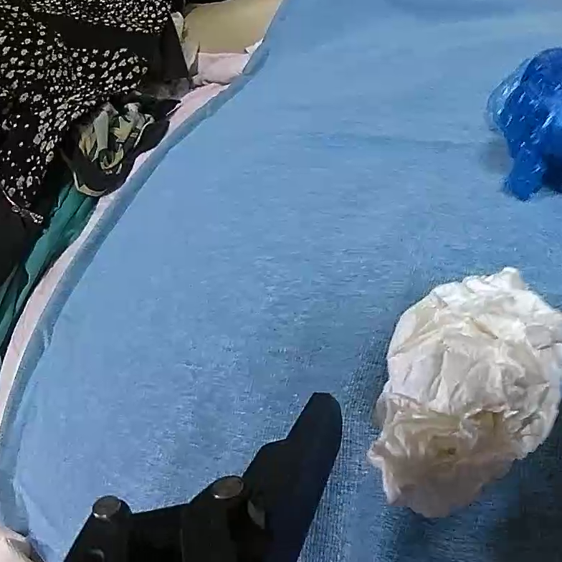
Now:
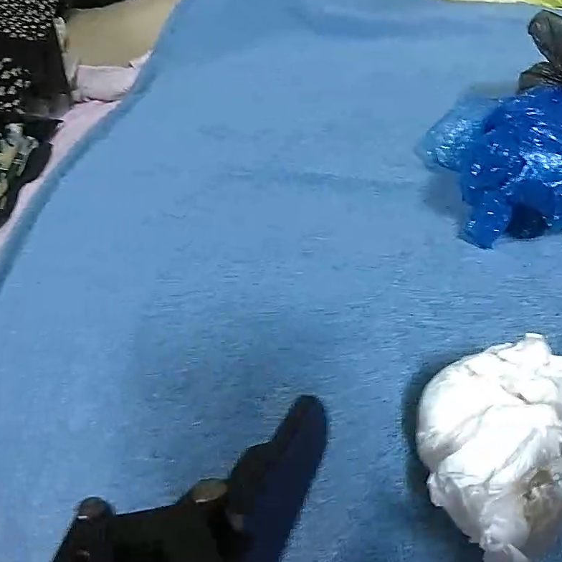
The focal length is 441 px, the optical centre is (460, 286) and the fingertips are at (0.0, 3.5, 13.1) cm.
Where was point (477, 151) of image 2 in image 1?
[510, 102]
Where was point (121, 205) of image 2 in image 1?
[215, 168]
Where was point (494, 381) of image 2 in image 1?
[455, 310]
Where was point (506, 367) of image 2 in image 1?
[470, 297]
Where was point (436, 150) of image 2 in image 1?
[495, 110]
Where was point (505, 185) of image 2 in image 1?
[533, 133]
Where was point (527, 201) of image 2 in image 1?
[554, 149]
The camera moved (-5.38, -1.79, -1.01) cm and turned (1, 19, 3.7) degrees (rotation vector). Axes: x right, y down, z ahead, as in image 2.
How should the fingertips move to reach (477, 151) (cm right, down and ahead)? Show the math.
Same point in image 1: (510, 102)
Lens distortion: noticeable, but triangulation still works here
With the camera's turn undone = (510, 102) rotated by (-1, -19, -3.7) degrees = (350, 109)
Parallax in x = 350 − 477 = -127 px
Pixels from centre = 350 − 460 = -110 px
Depth = (focal length × move right − pixels from centre × move ahead) ÷ parallax = (441 × (-5.38) − (-110) × (-1.01)) ÷ (-127) = (-2372.58 − 111.1) ÷ (-127) = -2483.68 ÷ (-127) = 19.6 cm
Right of the camera ≈ 0.8 cm
Down from the camera ≈ -6.2 cm
Offset = (right, down, depth) − fingertips = (0.8, -6.2, 19.6) − (0.0, 3.5, 13.1) = (0.8, -9.7, 6.5) cm
Would closing now pinch that exact spot? no
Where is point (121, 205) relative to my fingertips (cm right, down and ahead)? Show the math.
Same point in image 1: (215, 168)
Lens distortion: too large to triangulate
Estimated depth ≈ 22.7 cm
Right of the camera ≈ -22.8 cm
Down from the camera ≈ -5.5 cm
Offset = (right, down, depth) − fingertips = (-22.8, -5.5, 22.7) − (0.0, 3.5, 13.1) = (-22.8, -9.0, 9.6) cm
Would closing now pinch that exact spot? no
